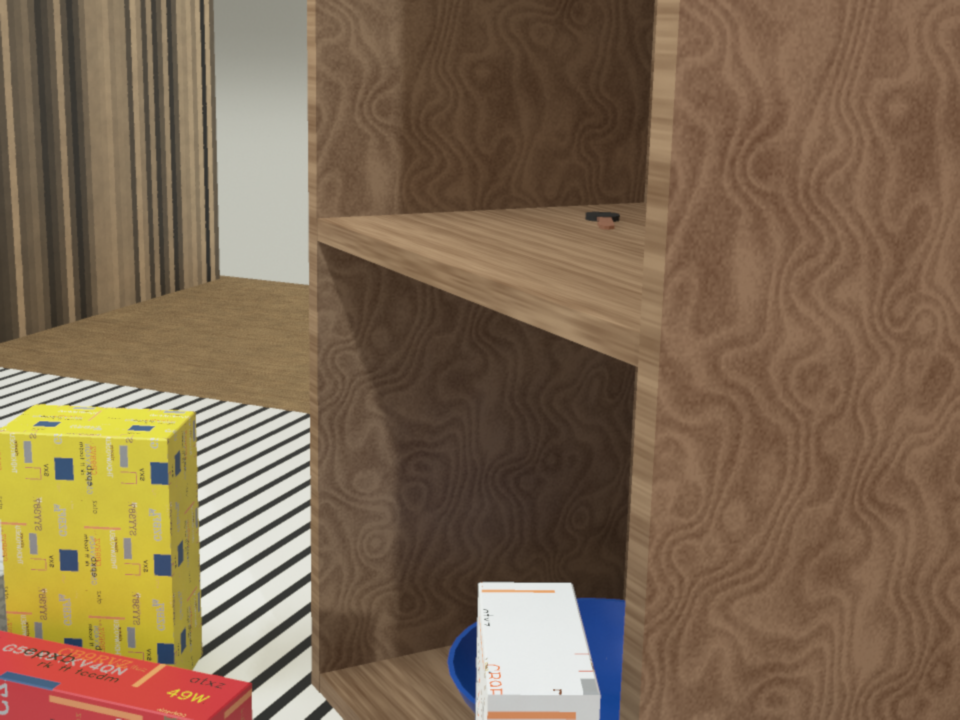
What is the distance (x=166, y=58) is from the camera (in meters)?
5.16

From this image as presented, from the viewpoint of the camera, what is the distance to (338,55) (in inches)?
28.14

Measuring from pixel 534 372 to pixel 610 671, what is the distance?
0.597 feet

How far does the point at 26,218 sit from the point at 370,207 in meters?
4.08

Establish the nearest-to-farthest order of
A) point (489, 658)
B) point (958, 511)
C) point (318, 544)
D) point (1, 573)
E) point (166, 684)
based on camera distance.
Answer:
point (489, 658), point (958, 511), point (166, 684), point (318, 544), point (1, 573)

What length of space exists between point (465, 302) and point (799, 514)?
12.47 inches

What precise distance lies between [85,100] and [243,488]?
393.0 cm

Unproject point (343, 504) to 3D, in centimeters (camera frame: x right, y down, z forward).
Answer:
(-7.9, 8.3, 77.7)

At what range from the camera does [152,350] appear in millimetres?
4433

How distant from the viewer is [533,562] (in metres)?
0.85

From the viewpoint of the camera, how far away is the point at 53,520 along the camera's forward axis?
0.76 metres

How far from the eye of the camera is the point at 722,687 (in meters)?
0.51

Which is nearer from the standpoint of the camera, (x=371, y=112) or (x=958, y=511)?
(x=958, y=511)

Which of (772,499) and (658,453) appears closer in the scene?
(658,453)

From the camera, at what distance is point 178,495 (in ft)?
2.54

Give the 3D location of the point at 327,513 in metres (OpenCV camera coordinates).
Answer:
(-0.087, 0.088, 0.773)

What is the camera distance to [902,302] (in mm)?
512

